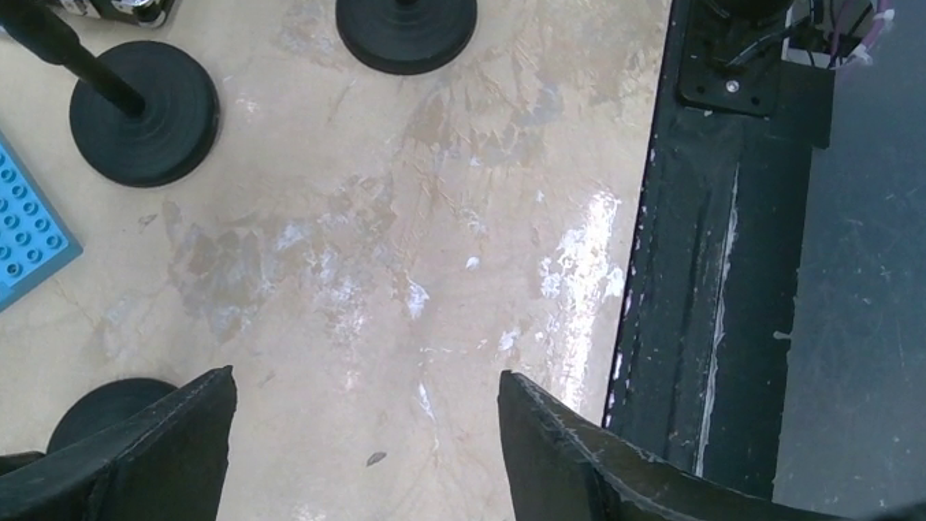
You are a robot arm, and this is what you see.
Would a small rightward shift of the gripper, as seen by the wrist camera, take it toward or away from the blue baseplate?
Away from
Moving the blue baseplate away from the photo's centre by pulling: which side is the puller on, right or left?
Left
